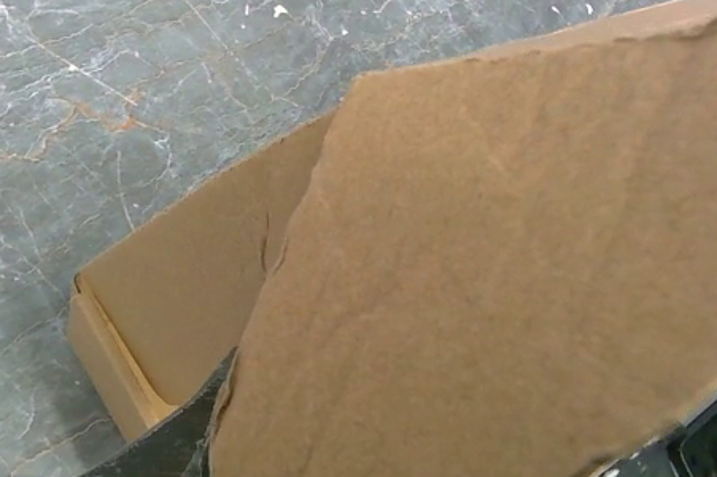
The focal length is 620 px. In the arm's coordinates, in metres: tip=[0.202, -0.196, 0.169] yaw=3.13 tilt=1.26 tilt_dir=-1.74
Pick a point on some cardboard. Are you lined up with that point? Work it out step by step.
Cardboard: pixel (541, 253)
Where the gripper would land if lowered straight down: (292, 360)
Gap right in the picture ≈ -0.015 m, ignoring height (the point only appears right of the landing spot because of the viewpoint)
Gap up in the picture ≈ -0.009 m, ignoring height (the point only appears above the landing spot because of the viewpoint)
Picture right, in the arm's axes = (cos(yaw), sin(yaw)) = (cos(3.13), sin(3.13)) = (-1.000, 0.012)
Picture up, in the arm's axes = (-sin(yaw), cos(yaw)) = (-0.012, -1.000)
Move = gap right * picture right + gap up * picture up = -0.015 * (-1.000, 0.012) + (-0.009) * (-0.012, -1.000) = (0.015, 0.009) m
Goal = tip + move = (0.202, -0.196) + (0.015, 0.009) = (0.217, -0.187) m
Distance to move = sqrt(0.015^2 + 0.009^2) = 0.017 m
Lined up (within 0.02 m)? 0.017 < 0.02, so yes
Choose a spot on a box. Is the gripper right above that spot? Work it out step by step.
Box: pixel (159, 306)
Where the gripper would land if lowered straight down: (292, 360)
Gap right in the picture ≈ -0.018 m
Gap up in the picture ≈ 0.029 m
Picture right, in the arm's axes = (cos(yaw), sin(yaw)) = (cos(3.13), sin(3.13)) = (-1.000, 0.012)
Picture up, in the arm's axes = (-sin(yaw), cos(yaw)) = (-0.012, -1.000)
Move = gap right * picture right + gap up * picture up = -0.018 * (-1.000, 0.012) + 0.029 * (-0.012, -1.000) = (0.018, -0.029) m
Goal = tip + move = (0.202, -0.196) + (0.018, -0.029) = (0.220, -0.225) m
Distance to move = sqrt(0.018^2 + (-0.029)^2) = 0.034 m
Lined up (within 0.02 m)? 0.034 >= 0.02, so no
